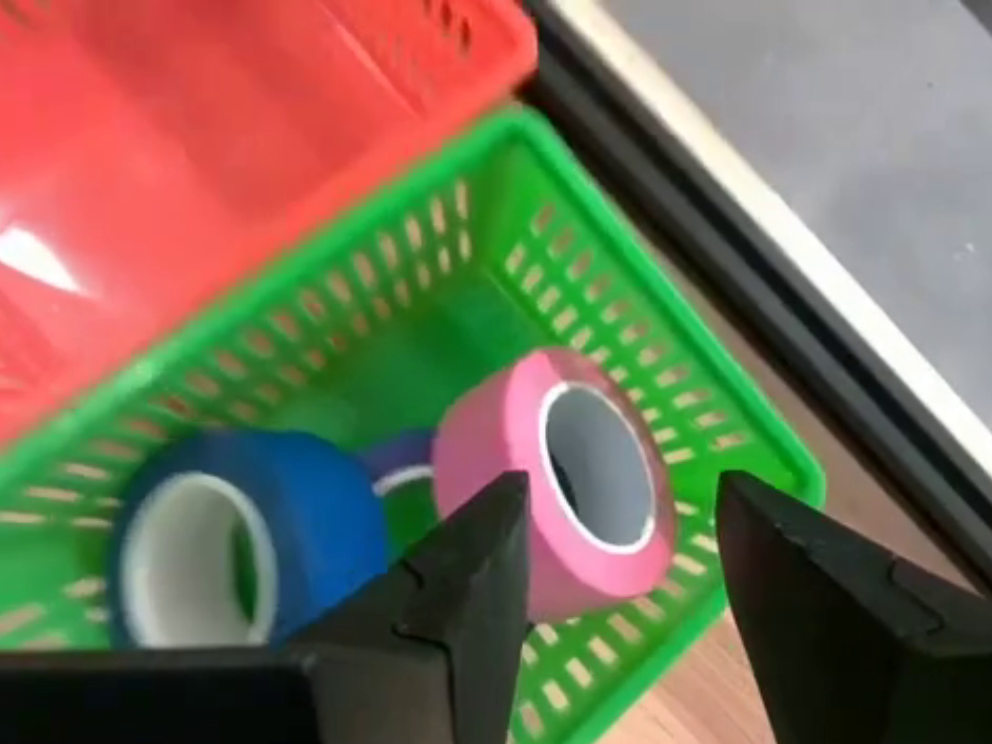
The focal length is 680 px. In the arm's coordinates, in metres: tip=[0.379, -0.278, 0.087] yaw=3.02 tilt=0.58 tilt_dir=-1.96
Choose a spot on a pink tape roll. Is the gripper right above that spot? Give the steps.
Pink tape roll: pixel (567, 439)
Spot straight below the gripper: (584, 502)
Gap right in the picture ≈ -0.003 m
Gap up in the picture ≈ 0.015 m
Picture right, in the arm's axes = (cos(yaw), sin(yaw)) = (cos(3.02), sin(3.02)) = (-0.993, 0.121)
Picture up, in the arm's axes = (-sin(yaw), cos(yaw)) = (-0.121, -0.993)
Move = gap right × picture right + gap up × picture up = -0.003 × (-0.993, 0.121) + 0.015 × (-0.121, -0.993) = (0.001, -0.015) m
Goal = tip + move = (0.379, -0.278) + (0.001, -0.015) = (0.380, -0.293) m
Length of the move = √(0.001² + (-0.015)²) = 0.015 m
Lined up (within 0.02 m)? 0.015 < 0.02, so yes
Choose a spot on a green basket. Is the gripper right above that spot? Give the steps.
Green basket: pixel (483, 264)
Spot straight below the gripper: (584, 502)
Gap right in the picture ≈ -0.022 m
Gap up in the picture ≈ 0.068 m
Picture right, in the arm's axes = (cos(yaw), sin(yaw)) = (cos(3.02), sin(3.02)) = (-0.993, 0.121)
Picture up, in the arm's axes = (-sin(yaw), cos(yaw)) = (-0.121, -0.993)
Move = gap right × picture right + gap up × picture up = -0.022 × (-0.993, 0.121) + 0.068 × (-0.121, -0.993) = (0.014, -0.070) m
Goal = tip + move = (0.379, -0.278) + (0.014, -0.070) = (0.393, -0.348) m
Length of the move = √(0.014² + (-0.070)²) = 0.071 m
Lined up (within 0.02 m)? 0.071 ≥ 0.02, so no
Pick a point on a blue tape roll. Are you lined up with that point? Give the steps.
Blue tape roll: pixel (276, 483)
Spot straight below the gripper: (584, 502)
Gap right in the picture ≈ -0.064 m
Gap up in the picture ≈ 0.003 m
Picture right, in the arm's axes = (cos(yaw), sin(yaw)) = (cos(3.02), sin(3.02)) = (-0.993, 0.121)
Picture up, in the arm's axes = (-sin(yaw), cos(yaw)) = (-0.121, -0.993)
Move = gap right × picture right + gap up × picture up = -0.064 × (-0.993, 0.121) + 0.003 × (-0.121, -0.993) = (0.063, -0.011) m
Goal = tip + move = (0.379, -0.278) + (0.063, -0.011) = (0.442, -0.289) m
Length of the move = √(0.063² + (-0.011)²) = 0.064 m
Lined up (within 0.02 m)? 0.064 ≥ 0.02, so no
